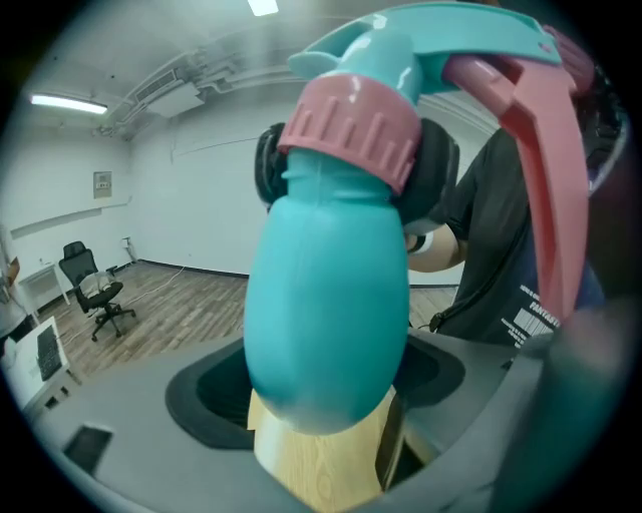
**What distance is the point at (193, 152) from the camera at?**
Around 6.1 feet

**Could you estimate how far the point at (237, 184) is from the camera?**
Around 6.7 feet

**What's the distance to the point at (270, 117) from the camera position?**
Around 5.7 feet

**Work out how far the point at (209, 182) is from the camera's viewpoint.**
Around 6.6 feet

